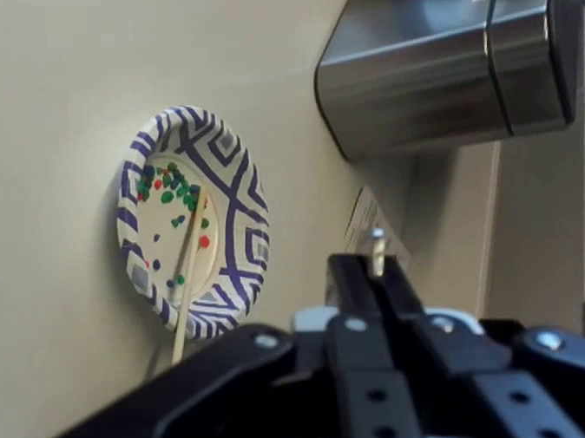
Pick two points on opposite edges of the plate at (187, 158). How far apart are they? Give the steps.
Actual size ≈ 14.5 cm
Edge pixels: (193, 107), (193, 339)
Size in pixels = 339 - 107 = 232 px
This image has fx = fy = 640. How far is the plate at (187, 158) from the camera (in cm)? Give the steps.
Distance = focal length · actual size / size in pixels = 640 · 14.5 / 232 = 40.0 cm
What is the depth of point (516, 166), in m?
0.78
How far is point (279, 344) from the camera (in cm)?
12.1
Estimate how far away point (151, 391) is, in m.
0.11
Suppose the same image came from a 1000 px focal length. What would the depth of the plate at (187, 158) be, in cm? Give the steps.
Distance = focal length · actual size / size in pixels = 1000 · 14.5 / 232 = 62.5 cm
